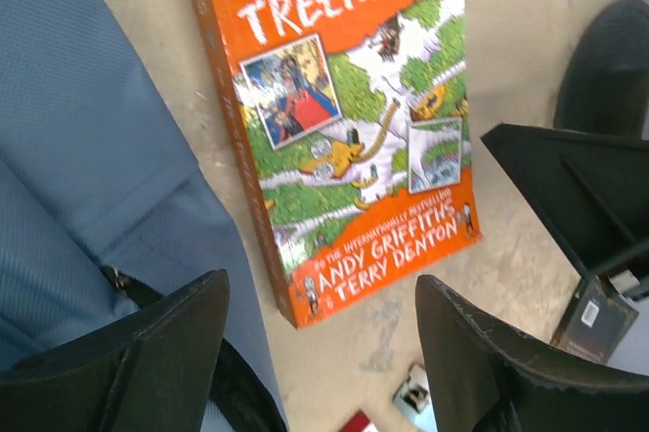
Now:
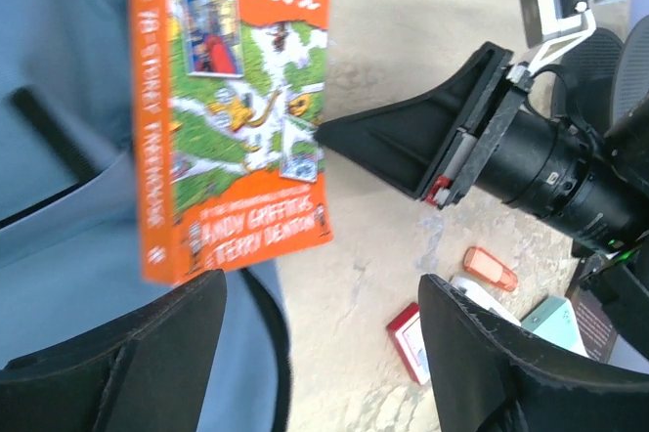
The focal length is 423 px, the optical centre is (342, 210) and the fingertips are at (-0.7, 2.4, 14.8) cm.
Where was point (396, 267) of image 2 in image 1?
[335, 379]
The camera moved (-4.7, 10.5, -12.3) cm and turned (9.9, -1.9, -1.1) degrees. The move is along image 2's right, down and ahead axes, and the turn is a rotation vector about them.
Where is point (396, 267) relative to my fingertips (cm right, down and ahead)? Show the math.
In image 1: (335, 379)
Lens distortion: small
Without the rotation = (335, 379) rotated by (-9.9, 1.9, 1.1) degrees = (345, 471)
Disparity in y = 471 − 267 = 204 px
Pixels from centre = 471 − 210 = 261 px
Depth = (focal length × move down − pixels from centre × move ahead) / disparity = (423 × 10.5 − 261 × (-12.3)) / 204 = (4441.5 − (-3210.3)) / 204 = 7651.8 / 204 = 37.5 cm
Right of the camera = (x − centre x) × depth / focal length = (396 − 342) × 37.5 / 423 = 4.8 cm
Down from the camera = (y − centre y) × depth / focal length = (267 − 210) × 37.5 / 423 = 5.1 cm
From the fingertips = (right, down, depth) − fingertips = (4.8, 5.1, 37.5) − (-0.7, 2.4, 14.8) = (5.5, 2.7, 22.7) cm
Would closing now pinch that exact spot? no
